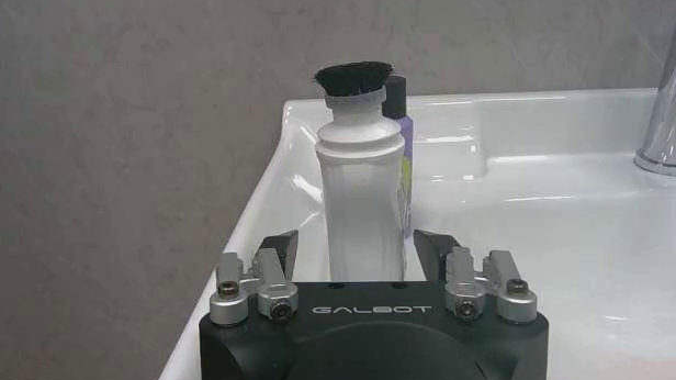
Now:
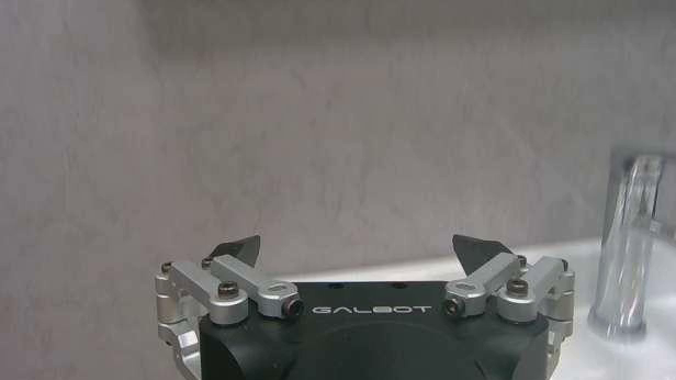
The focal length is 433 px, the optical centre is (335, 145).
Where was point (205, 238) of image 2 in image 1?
[264, 56]
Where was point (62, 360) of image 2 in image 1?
[140, 159]
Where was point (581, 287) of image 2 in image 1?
[630, 127]
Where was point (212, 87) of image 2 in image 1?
out of view
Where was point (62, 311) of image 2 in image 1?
[139, 115]
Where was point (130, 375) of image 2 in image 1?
[196, 178]
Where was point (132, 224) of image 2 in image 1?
[198, 38]
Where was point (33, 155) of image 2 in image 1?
out of view
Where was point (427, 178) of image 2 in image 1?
[483, 8]
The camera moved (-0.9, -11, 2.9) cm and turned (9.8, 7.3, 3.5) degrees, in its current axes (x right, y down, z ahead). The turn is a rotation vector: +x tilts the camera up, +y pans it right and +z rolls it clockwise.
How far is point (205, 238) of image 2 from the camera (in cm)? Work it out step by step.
Match in image 1: (264, 56)
Lens distortion: small
With the camera's turn undone = (264, 56) rotated by (-9.8, -7.3, -3.5) degrees = (205, 136)
Shift in y = 136 - 238 = -102 px
Pixels from centre = 136 - 145 = -9 px
Depth = (focal length · move down - pixels from centre · move ahead) / shift = (433 · (-11) - (-9) · 2.9) / (-102) = (-4763 - (-26.1)) / (-102) = -4736.9 / (-102) = 46.4 cm
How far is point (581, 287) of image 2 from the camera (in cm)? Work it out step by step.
Match in image 1: (630, 127)
Lens distortion: small
With the camera's turn undone = (630, 127) rotated by (-9.8, -7.3, -3.5) degrees = (557, 185)
Shift in y = 185 - 287 = -102 px
Pixels from centre = 185 - 145 = 40 px
Depth = (focal length · move down - pixels from centre · move ahead) / shift = (433 · (-11) - 40 · 2.9) / (-102) = (-4763 - 116) / (-102) = -4879 / (-102) = 47.8 cm
